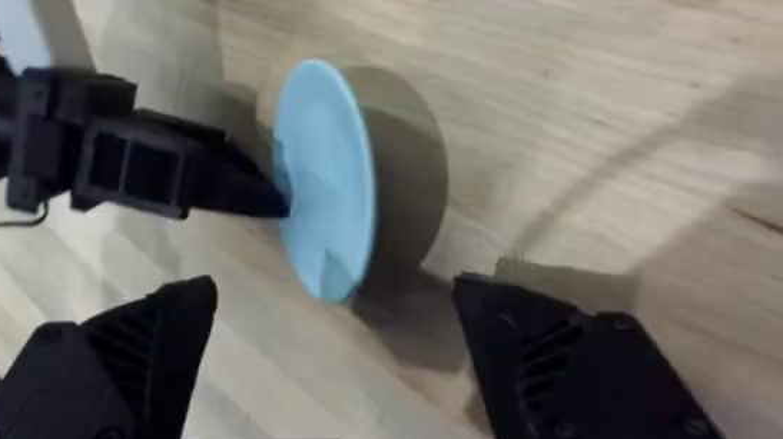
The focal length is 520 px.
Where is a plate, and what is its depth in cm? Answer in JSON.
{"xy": [325, 173], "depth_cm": 25.7}
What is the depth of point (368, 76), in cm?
26.1
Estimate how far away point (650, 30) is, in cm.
18.9
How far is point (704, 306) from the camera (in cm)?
18.7
